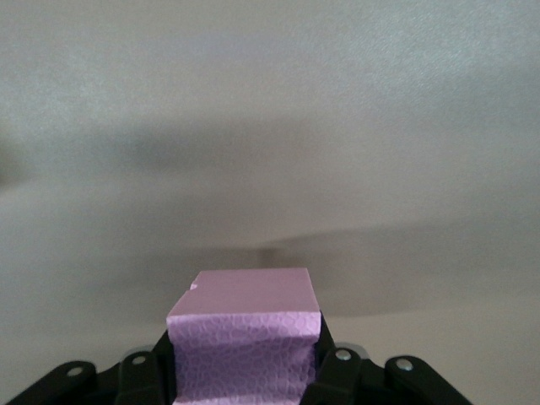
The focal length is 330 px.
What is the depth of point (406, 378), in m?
0.10
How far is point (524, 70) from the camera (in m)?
0.18
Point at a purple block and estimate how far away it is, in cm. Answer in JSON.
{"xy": [245, 328], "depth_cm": 11.9}
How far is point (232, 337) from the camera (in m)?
0.12
